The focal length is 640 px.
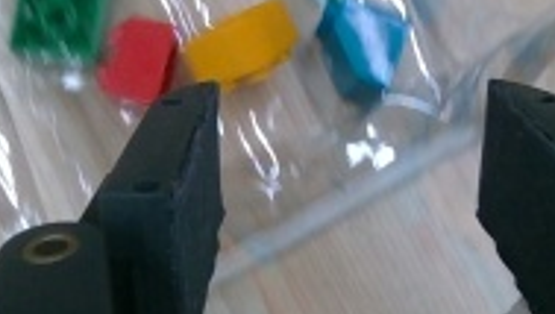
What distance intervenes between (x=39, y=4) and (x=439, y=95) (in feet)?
0.556

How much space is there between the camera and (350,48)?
0.243m

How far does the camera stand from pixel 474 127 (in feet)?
0.901

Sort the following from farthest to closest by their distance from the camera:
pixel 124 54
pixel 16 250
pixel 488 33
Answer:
pixel 488 33 > pixel 124 54 > pixel 16 250

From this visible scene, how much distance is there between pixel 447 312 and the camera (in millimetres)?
268

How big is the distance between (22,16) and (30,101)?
36 millimetres

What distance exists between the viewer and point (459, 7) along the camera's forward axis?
0.936ft

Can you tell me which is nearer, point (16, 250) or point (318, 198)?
point (16, 250)

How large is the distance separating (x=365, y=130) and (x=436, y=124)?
32mm

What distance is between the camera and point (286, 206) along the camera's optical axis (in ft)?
0.867

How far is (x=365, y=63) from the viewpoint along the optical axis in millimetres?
243

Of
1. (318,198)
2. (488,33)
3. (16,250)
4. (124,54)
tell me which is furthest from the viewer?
(488,33)

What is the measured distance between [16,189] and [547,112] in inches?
8.53

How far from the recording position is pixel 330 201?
263 millimetres

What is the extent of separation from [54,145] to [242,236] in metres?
0.083

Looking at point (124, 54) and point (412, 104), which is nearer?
point (124, 54)

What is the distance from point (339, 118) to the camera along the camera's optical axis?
272 millimetres

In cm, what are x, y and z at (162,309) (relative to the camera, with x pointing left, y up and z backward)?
(1.3, -1.7, -7.5)

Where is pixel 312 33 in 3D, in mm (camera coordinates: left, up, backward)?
(-16, 54, -275)

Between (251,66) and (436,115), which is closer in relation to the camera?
(251,66)

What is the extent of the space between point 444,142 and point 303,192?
0.064 meters

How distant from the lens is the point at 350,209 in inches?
10.50

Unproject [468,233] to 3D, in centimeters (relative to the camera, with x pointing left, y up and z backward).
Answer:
(-8.1, -3.2, -27.3)
